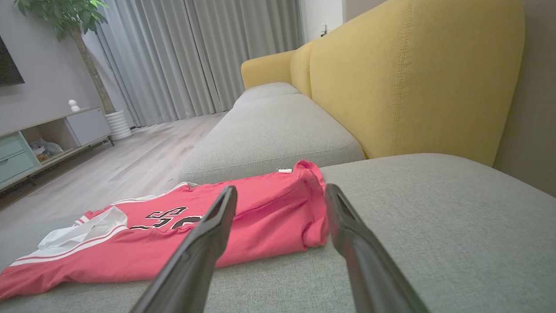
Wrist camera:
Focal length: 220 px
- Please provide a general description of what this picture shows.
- A red garment with white trim lies on a grey and yellow sofa in a living room, with two dark gripper fingers visible in the foreground.
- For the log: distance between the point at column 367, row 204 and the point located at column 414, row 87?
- 34.0 cm
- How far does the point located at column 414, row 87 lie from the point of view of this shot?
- 47.7 cm
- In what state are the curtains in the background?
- Drawn closed
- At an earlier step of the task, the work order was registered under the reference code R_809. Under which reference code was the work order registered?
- The work order was registered under the reference code R_809.
